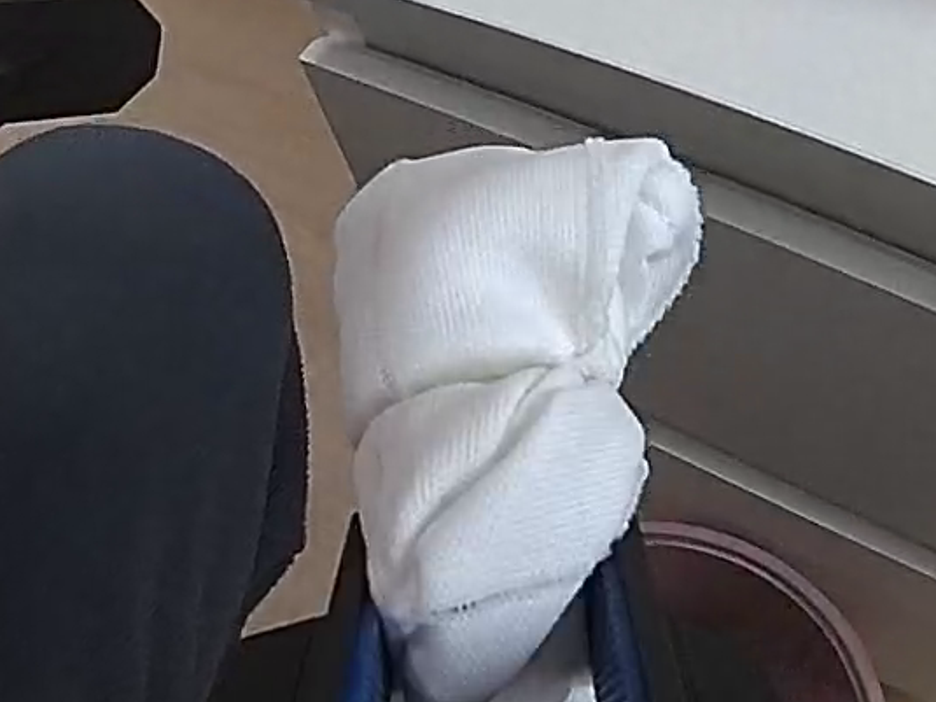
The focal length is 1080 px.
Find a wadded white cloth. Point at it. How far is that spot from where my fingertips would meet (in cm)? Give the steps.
Where the fingertips would meet: pixel (490, 582), depth ≈ 12.9 cm
Wadded white cloth: pixel (497, 275), depth ≈ 12.1 cm
Ahead = object depth − fingertip depth = 12.1 − 12.9 = -0.8 cm
Right of the fingertips ≈ 0.1 cm
Down from the fingertips ≈ -3.8 cm
Distance = √(ahead² + right² + down²) = √((-0.8)² + 0.1² + (-3.8)²) = 3.9 cm
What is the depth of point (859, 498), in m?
0.360
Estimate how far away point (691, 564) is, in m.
0.473
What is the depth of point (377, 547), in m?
0.104
